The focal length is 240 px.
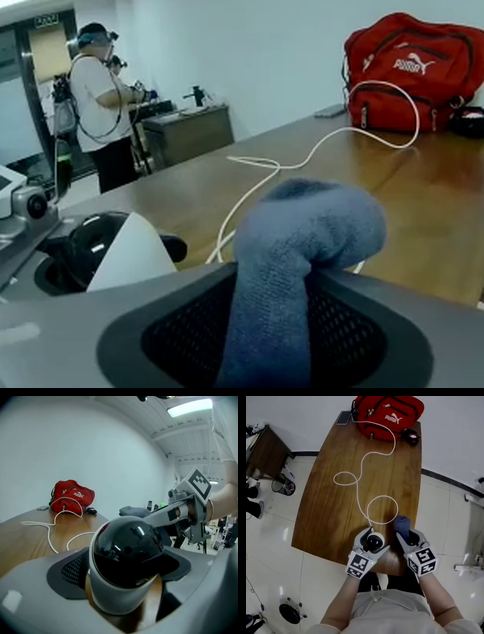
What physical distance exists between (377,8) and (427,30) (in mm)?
256

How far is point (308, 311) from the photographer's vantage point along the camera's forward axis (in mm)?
95

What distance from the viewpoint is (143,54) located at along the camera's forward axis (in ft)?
8.644

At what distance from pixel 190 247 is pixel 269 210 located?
0.690ft

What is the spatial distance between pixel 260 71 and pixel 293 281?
1.266 meters

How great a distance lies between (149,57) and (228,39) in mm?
1718

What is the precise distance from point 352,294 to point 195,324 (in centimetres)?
5.6

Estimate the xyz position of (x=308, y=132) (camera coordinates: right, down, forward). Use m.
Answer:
(0.181, -0.165, 0.614)

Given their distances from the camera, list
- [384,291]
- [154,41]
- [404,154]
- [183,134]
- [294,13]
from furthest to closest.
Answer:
[154,41]
[183,134]
[294,13]
[404,154]
[384,291]

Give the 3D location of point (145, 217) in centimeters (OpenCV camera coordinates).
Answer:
(-15.9, 4.1, 38.7)

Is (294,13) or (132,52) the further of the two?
(132,52)

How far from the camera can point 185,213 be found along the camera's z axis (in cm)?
37.1

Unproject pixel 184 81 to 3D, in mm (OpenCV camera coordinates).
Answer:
(-529, -983, 1940)

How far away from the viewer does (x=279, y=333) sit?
9.3 centimetres

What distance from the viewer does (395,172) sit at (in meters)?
0.321

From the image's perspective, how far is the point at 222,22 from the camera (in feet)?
4.060

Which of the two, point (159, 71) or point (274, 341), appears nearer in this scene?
point (274, 341)

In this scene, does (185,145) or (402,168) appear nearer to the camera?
(402,168)

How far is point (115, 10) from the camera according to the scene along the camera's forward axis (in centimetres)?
284.8

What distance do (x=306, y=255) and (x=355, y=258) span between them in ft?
0.085

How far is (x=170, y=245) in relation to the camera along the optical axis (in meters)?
0.200

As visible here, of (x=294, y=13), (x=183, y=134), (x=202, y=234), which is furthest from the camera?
(x=183, y=134)

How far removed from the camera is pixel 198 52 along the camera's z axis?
5.193 feet
